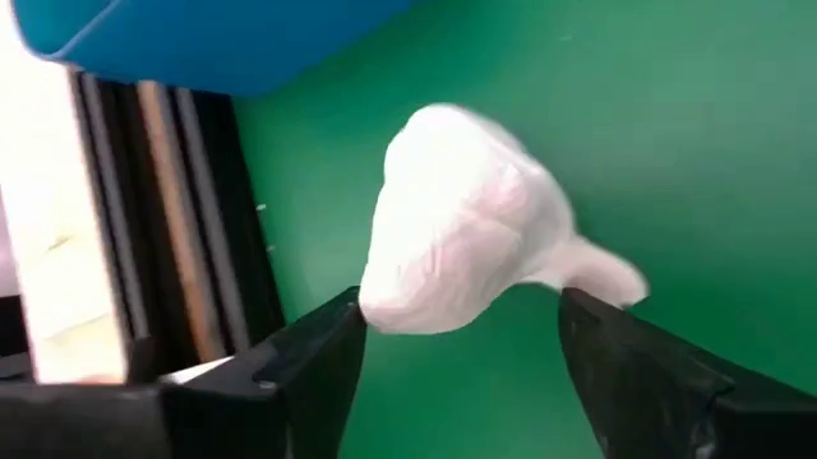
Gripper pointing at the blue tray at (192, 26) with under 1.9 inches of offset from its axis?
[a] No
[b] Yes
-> [a]
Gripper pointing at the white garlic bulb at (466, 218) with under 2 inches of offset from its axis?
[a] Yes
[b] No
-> [a]
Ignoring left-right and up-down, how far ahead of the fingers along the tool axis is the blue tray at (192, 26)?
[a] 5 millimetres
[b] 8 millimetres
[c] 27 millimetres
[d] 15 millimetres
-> [c]
